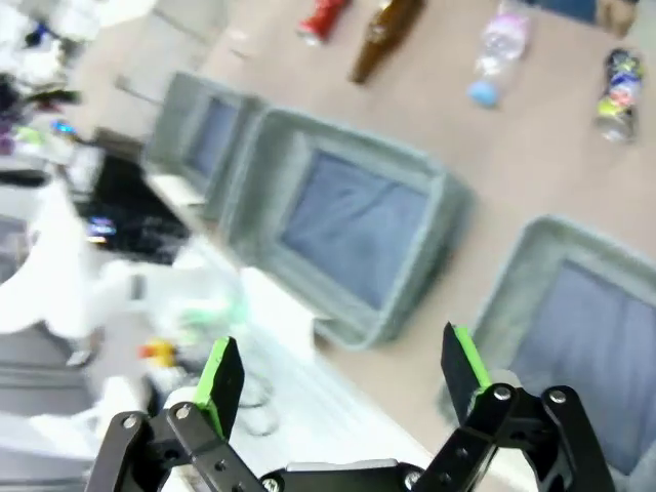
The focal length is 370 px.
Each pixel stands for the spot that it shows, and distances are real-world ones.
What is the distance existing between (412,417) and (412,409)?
0.034 feet

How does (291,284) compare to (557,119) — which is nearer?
(557,119)

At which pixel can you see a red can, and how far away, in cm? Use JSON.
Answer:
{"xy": [320, 16], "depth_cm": 58.2}

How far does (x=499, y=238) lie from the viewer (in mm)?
393

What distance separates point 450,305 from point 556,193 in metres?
0.179

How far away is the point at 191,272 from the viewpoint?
2.659ft

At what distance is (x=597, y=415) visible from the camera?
0.282 meters

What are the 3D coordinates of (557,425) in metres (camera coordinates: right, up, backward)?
(0.058, -0.045, -0.077)

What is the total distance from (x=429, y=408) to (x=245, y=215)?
0.354m

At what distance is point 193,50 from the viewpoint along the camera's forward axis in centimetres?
153.0

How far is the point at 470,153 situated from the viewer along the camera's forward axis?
1.390 ft

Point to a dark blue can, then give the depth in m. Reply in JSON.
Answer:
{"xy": [617, 92], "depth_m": 0.318}

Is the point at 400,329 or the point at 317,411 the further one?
the point at 317,411

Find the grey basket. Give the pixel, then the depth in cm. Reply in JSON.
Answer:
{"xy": [533, 251], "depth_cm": 32.1}

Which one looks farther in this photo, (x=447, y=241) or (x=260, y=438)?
(x=260, y=438)

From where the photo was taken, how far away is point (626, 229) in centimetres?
31.0

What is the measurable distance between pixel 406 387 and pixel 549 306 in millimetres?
193

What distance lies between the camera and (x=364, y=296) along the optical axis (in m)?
0.448

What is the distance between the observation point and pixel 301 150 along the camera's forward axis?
51.9cm

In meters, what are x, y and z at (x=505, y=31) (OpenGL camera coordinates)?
(0.239, 0.307, -0.411)
